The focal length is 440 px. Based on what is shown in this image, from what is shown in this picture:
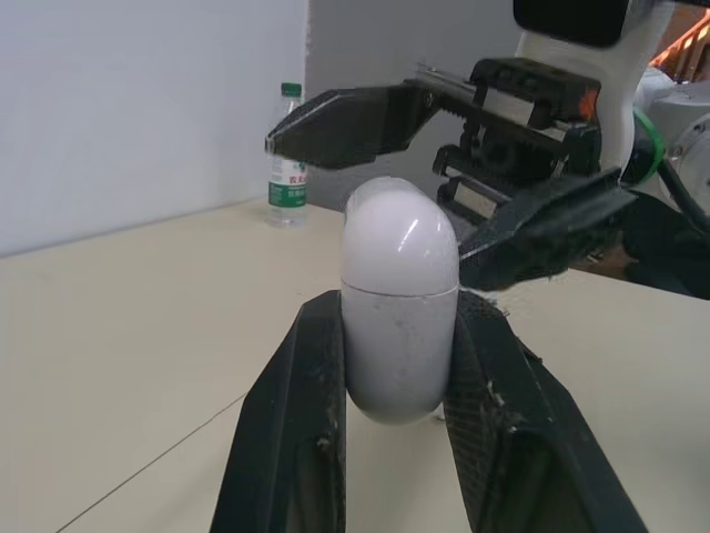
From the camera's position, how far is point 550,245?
111 millimetres

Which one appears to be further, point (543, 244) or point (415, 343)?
point (543, 244)

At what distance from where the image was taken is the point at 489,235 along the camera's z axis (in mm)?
103

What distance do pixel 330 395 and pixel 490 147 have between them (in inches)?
5.05

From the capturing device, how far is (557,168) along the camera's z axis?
145 mm

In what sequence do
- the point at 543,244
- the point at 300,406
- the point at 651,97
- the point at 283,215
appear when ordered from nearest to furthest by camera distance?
the point at 300,406
the point at 543,244
the point at 651,97
the point at 283,215

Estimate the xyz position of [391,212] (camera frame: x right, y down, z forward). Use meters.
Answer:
(0.006, -0.010, 0.076)

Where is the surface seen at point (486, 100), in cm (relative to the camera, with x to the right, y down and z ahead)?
(4.7, -6.0, 15.6)

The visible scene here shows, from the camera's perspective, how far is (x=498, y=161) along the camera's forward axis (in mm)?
160

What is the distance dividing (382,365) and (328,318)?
0.01 metres

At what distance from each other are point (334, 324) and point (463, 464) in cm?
3.2

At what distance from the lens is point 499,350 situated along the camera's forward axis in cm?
7.1

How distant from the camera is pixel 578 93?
14.1 cm

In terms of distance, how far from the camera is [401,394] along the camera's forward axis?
7.6 cm

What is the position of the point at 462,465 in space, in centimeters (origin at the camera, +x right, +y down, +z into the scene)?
(1.8, 3.4, 7.4)

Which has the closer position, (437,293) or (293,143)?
(437,293)

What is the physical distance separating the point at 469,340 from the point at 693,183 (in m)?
0.21

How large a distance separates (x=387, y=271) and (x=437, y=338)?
0.048 feet

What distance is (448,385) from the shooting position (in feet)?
0.27

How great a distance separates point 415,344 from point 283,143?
8.6 centimetres

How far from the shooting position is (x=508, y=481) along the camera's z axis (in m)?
0.06

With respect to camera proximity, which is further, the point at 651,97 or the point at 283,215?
the point at 283,215

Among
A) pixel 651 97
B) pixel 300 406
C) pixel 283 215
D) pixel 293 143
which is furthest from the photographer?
pixel 283 215
